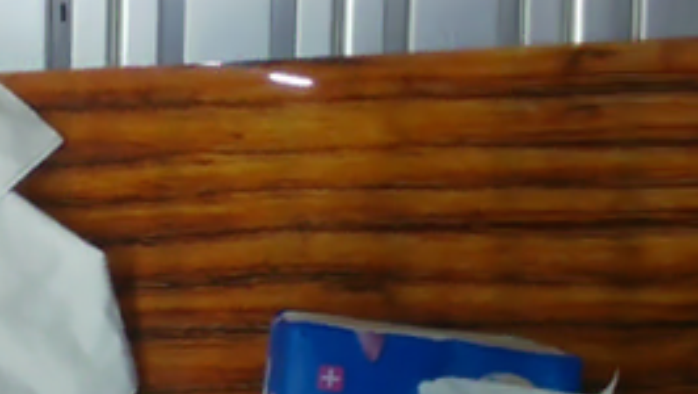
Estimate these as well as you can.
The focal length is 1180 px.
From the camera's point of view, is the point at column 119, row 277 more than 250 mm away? Yes.
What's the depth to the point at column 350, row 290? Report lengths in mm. Approximately 416 mm.
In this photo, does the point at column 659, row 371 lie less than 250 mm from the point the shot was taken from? No.
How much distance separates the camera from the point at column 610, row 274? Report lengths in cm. Approximately 42.8 cm.
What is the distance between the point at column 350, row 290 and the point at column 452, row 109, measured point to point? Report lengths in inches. Approximately 2.9 in.
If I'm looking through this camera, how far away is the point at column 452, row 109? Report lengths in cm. Approximately 42.5 cm.
